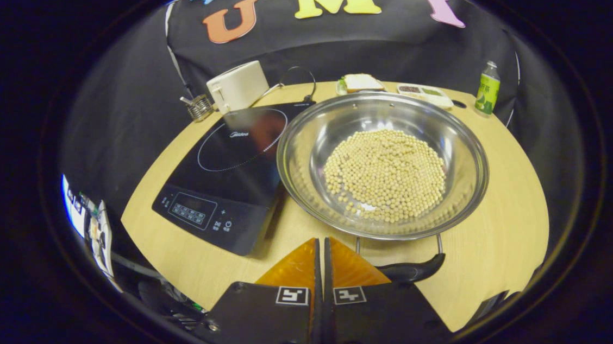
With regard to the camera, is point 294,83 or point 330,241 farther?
point 294,83

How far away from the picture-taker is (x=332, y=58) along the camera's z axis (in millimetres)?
570

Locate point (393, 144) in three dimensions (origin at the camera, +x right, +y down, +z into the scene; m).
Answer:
(0.146, -0.053, 0.263)

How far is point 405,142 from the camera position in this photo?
0.260 meters

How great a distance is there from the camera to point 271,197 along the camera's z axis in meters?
0.208

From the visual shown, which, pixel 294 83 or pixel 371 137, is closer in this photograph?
pixel 371 137

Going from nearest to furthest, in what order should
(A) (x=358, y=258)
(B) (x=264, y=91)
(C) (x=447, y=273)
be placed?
(A) (x=358, y=258), (C) (x=447, y=273), (B) (x=264, y=91)

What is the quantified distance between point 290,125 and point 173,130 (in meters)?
1.094

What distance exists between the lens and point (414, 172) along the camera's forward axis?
0.722ft

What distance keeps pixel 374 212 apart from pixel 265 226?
0.132 metres

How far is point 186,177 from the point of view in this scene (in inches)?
10.67

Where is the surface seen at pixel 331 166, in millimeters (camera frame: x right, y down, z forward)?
(38, -9, 261)

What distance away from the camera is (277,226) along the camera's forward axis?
0.231m

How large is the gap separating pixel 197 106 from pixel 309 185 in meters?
0.616

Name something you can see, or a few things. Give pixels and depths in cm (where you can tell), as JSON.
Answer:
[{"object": "sandwich plate", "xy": [358, 83], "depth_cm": 44.2}, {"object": "wide steel pot", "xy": [461, 152], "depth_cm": 18.7}, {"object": "small tray", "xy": [424, 93], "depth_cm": 37.9}, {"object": "green bottle", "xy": [487, 87]}, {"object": "black induction cooktop", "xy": [226, 168], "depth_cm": 26.2}, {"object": "wooden table", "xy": [513, 200]}]

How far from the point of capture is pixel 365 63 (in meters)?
0.555

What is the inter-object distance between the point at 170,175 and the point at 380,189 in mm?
392

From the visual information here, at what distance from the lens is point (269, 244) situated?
21.4cm
